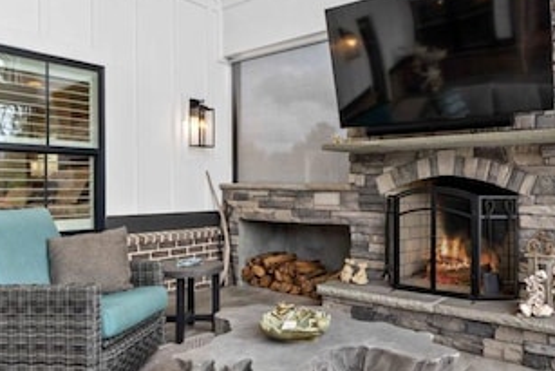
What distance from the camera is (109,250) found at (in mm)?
3239

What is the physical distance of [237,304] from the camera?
439 cm

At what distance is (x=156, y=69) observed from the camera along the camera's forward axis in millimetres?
4906

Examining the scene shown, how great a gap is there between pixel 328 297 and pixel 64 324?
1.92 metres

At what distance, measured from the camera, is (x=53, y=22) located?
4.26 meters

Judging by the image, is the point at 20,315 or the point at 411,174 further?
the point at 411,174

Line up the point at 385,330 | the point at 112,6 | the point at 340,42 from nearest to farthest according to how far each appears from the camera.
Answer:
the point at 385,330 < the point at 340,42 < the point at 112,6

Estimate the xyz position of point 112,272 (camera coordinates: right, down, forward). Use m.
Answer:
(-0.99, 0.55, 3.16)

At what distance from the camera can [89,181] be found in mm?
4551

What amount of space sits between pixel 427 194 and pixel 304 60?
198 cm

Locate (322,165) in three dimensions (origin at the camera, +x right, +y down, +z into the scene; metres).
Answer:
(0.49, -0.20, 4.66)

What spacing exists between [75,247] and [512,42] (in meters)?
3.09

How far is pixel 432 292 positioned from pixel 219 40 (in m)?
3.59

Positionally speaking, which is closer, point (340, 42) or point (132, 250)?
point (340, 42)

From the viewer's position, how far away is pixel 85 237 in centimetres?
327

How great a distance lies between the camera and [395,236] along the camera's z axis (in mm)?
3642

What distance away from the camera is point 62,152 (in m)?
4.37

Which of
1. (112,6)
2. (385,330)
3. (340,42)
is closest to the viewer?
(385,330)

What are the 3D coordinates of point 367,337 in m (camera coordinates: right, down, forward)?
(0.40, 0.64, 1.93)

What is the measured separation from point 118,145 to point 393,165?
8.43 feet

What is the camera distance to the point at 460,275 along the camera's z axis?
340 cm

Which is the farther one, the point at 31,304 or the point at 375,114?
the point at 375,114

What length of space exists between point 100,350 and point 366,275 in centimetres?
204
